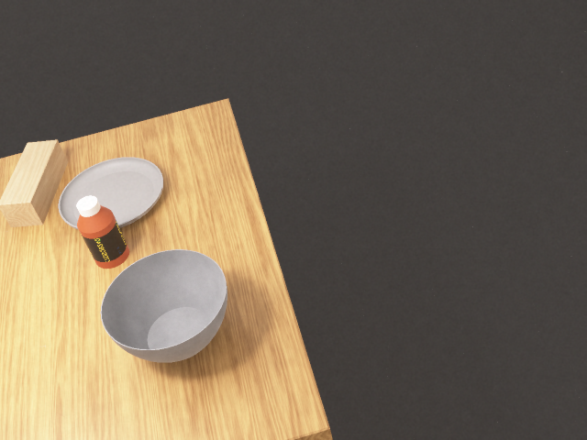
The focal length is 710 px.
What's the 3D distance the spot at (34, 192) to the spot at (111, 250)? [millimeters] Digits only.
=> 199
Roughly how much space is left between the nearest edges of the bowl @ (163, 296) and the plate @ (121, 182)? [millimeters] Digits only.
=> 165
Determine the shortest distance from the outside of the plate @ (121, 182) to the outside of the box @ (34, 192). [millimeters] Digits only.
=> 24
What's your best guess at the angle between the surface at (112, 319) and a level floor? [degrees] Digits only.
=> 72
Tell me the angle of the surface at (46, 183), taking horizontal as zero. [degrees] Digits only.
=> 90
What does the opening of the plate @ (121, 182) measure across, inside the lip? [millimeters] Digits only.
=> 170
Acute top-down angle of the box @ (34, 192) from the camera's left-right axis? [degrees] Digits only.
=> 88
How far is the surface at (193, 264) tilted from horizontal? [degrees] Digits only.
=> 73
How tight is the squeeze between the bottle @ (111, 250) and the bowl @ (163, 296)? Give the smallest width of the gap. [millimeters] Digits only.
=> 99
